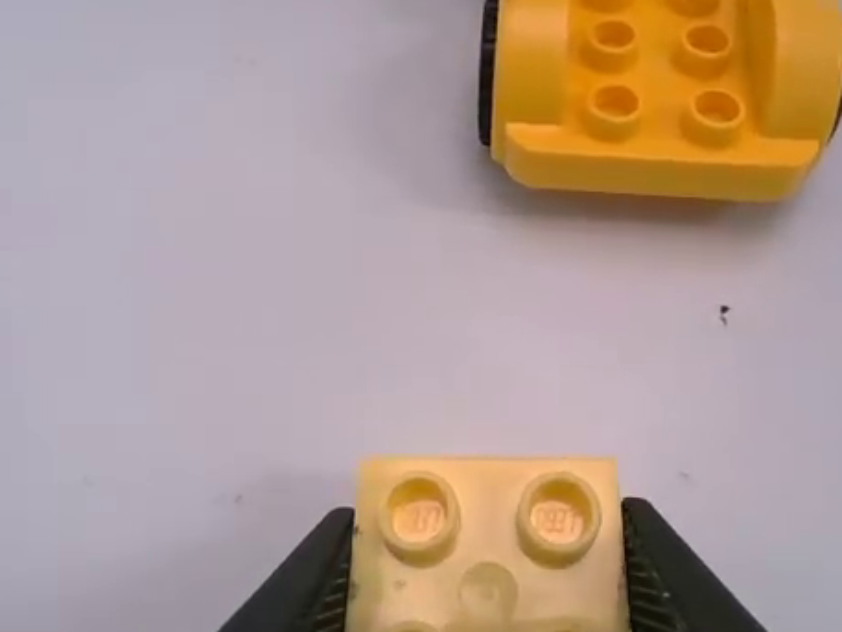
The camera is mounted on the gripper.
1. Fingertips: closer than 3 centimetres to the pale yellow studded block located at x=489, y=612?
yes
